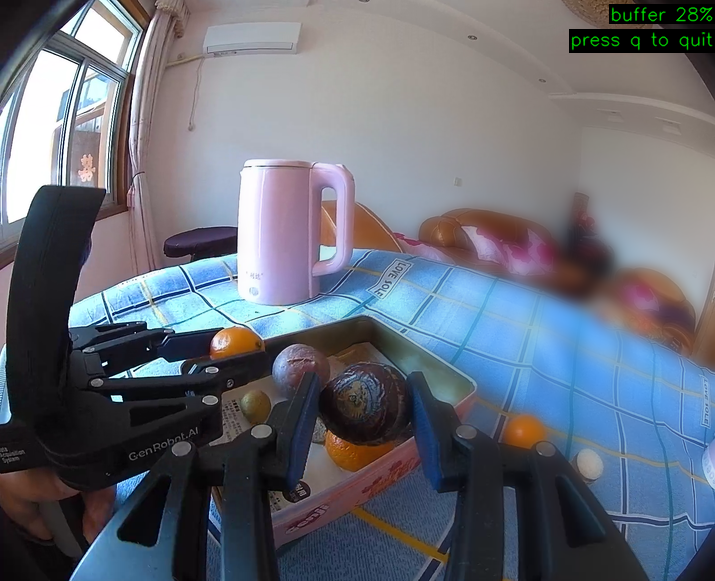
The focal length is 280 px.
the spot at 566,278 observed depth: 2.3 metres
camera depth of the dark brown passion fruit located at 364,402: 0.1 metres
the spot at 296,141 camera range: 1.9 metres
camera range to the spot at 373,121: 2.0 metres
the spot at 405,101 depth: 2.0 metres
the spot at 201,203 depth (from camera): 1.9 metres
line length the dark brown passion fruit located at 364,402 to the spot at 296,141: 2.3 metres
